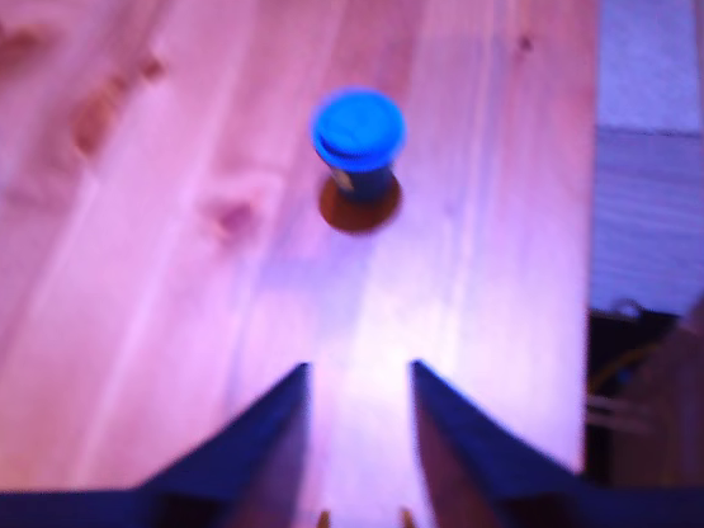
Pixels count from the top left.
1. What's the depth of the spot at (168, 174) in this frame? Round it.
The depth at the spot at (168, 174) is 27 centimetres.
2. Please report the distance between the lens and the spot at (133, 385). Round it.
The spot at (133, 385) lies at roughly 23 centimetres from the camera.
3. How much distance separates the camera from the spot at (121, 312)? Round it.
Relative to the camera, the spot at (121, 312) sits at a depth of 24 centimetres.
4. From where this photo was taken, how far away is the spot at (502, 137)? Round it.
From where the picture was taken, the spot at (502, 137) is about 26 centimetres away.
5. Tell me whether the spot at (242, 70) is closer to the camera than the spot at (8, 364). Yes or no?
no
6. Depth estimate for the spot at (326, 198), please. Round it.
Seen from the camera, the spot at (326, 198) lies at a depth of 26 centimetres.
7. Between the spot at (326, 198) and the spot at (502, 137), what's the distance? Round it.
Taking depth into account, the spot at (326, 198) and the spot at (502, 137) are 9 centimetres apart.
